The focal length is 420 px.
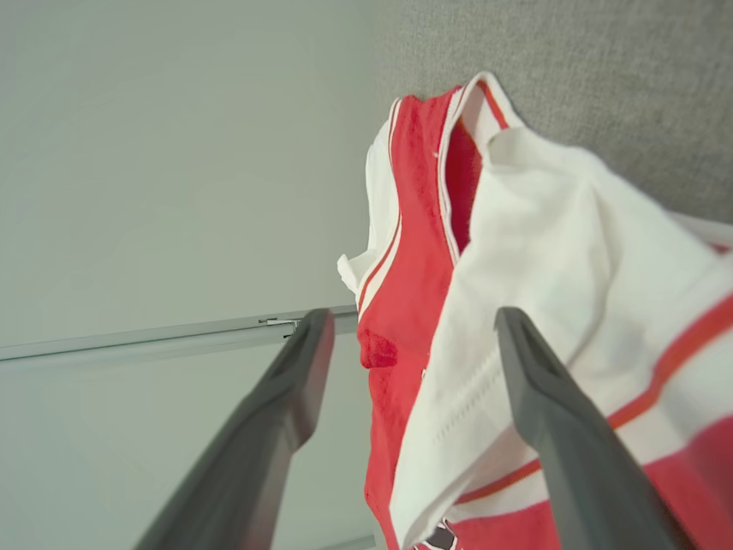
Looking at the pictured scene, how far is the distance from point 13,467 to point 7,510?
4.61 inches

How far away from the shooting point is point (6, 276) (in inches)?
22.98

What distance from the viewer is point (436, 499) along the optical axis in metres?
0.129

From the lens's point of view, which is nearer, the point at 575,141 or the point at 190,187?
the point at 575,141

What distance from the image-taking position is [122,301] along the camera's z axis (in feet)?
2.095

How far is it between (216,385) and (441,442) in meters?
0.696

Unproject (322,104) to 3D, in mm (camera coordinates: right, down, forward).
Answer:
(-58, -232, 588)

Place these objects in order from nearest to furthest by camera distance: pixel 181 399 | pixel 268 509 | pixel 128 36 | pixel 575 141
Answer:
1. pixel 268 509
2. pixel 575 141
3. pixel 128 36
4. pixel 181 399

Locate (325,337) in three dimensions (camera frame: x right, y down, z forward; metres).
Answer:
(-0.009, 0.015, 0.101)

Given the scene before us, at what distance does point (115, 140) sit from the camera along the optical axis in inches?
21.36

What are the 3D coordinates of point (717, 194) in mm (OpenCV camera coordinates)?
(72, -17, 81)

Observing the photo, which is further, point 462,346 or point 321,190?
point 321,190

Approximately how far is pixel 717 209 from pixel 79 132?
2.064 ft

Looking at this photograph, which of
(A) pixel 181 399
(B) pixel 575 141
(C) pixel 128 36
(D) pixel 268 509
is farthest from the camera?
(A) pixel 181 399

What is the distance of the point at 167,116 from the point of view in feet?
1.790

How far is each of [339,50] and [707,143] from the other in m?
0.557

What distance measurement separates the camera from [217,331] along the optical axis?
703 mm

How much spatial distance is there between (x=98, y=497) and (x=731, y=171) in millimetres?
1022

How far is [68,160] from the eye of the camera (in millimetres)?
539

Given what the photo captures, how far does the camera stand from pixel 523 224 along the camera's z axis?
11.7 cm

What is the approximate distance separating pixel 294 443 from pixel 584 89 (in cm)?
10.9

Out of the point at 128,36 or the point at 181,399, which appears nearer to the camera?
the point at 128,36

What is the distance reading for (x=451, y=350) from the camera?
129mm
